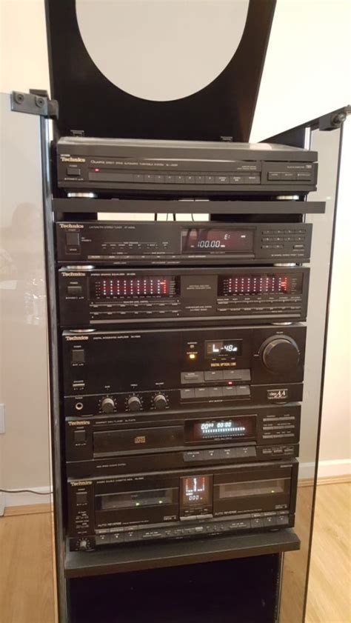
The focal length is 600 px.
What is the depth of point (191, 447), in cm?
112.4
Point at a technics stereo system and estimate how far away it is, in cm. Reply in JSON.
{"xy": [181, 341], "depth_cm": 108.1}
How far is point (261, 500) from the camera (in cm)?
115.3
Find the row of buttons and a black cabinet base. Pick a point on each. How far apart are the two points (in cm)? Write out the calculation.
Row of buttons: pixel (192, 530), depth ≈ 113.8 cm
Black cabinet base: pixel (178, 553), depth ≈ 111.6 cm
Gap across the image ≈ 4.5 cm
Depth gap = 113.8 − 111.6 = 2.2 cm
Distance = √(gap across the image² + depth gap²) = √(4.5² + 2.2²) = 5.0 cm
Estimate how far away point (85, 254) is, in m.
1.023
